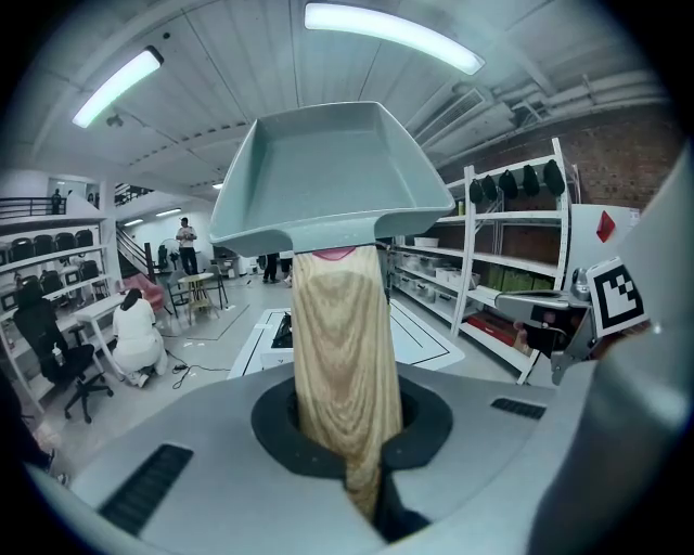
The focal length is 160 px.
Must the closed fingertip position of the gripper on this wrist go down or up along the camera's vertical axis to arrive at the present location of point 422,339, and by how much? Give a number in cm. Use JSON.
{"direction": "down", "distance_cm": 20.9}

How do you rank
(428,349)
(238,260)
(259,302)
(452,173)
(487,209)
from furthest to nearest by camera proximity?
1. (238,260)
2. (259,302)
3. (452,173)
4. (487,209)
5. (428,349)

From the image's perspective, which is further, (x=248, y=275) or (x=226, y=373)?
(x=248, y=275)

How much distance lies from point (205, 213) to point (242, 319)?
4.404 meters

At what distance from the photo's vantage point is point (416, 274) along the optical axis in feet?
8.690

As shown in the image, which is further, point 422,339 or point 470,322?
point 470,322

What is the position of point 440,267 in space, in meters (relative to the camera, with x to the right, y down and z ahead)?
(1.432, -0.133, 2.293)

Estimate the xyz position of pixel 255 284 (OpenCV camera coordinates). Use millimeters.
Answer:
(-2566, 244, 4261)

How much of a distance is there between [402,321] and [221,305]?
10.803 feet

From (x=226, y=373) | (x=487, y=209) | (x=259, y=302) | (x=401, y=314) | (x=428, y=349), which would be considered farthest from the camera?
(x=259, y=302)

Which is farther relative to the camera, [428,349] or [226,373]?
[226,373]

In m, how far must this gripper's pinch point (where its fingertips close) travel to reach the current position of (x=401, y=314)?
0.788

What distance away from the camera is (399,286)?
3.255 m

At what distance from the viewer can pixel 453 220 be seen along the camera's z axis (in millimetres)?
1781

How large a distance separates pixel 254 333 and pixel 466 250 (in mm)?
2096

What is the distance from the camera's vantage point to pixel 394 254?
134.74 inches

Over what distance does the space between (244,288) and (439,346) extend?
450.9 centimetres

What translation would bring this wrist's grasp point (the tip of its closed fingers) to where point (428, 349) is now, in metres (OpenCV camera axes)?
(0.300, 0.223, 0.436)

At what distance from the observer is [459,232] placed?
2.391 meters

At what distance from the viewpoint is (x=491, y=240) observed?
176.7 cm

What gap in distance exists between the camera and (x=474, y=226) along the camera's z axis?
1.497 meters

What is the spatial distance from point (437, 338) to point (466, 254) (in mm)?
1510

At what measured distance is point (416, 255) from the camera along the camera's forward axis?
2636mm

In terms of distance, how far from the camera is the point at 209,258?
15.157 feet

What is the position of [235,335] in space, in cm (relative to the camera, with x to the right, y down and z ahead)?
(-152.2, 82.1, 193.1)

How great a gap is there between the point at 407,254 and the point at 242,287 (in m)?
4.151

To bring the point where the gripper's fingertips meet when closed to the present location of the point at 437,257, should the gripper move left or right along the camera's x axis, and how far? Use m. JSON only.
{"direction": "right", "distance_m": 1.397}
